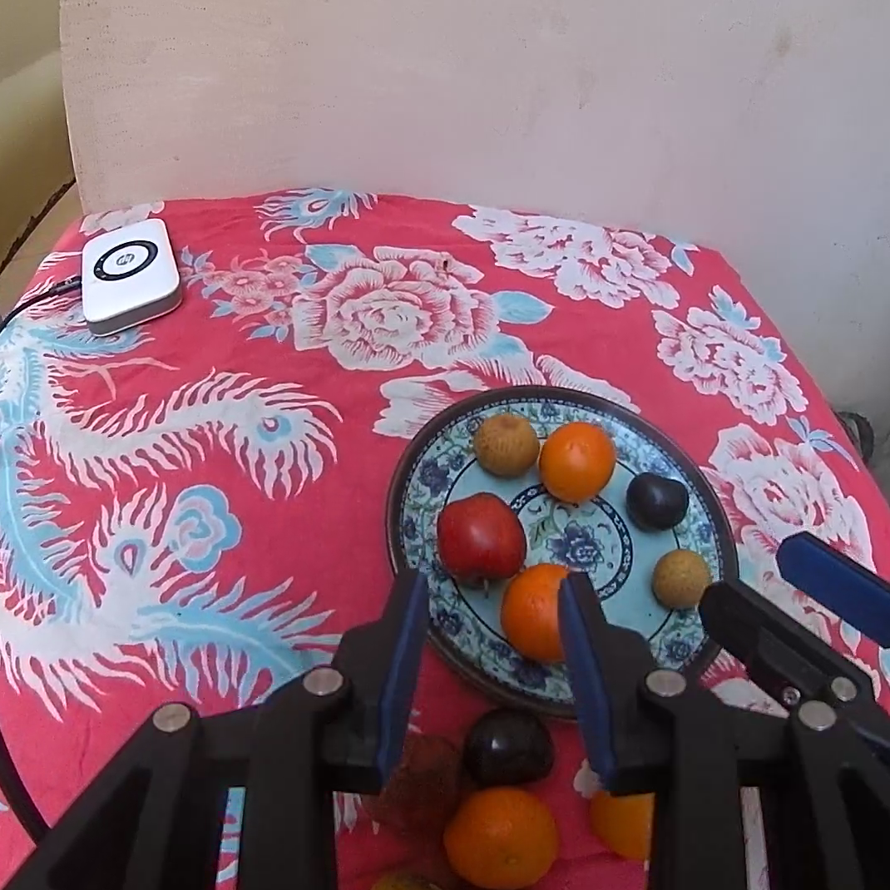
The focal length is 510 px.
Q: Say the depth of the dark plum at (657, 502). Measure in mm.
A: 202 millimeters
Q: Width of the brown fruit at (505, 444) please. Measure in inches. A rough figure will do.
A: 1 inch
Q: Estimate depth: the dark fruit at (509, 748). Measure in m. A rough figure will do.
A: 0.13 meters
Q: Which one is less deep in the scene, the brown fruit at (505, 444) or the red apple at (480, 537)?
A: The red apple
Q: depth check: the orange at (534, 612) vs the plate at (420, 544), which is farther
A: The plate
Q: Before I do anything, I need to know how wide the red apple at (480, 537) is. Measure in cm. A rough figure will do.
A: 3 centimeters
